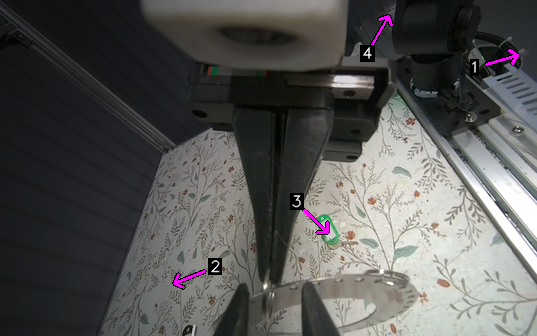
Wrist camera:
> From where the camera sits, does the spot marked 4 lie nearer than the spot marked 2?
No.
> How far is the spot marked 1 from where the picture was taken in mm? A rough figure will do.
314 millimetres.
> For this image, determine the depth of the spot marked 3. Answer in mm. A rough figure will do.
324 millimetres.
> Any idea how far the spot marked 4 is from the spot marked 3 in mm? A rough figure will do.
527 millimetres.
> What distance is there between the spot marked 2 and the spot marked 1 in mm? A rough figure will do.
675 millimetres.
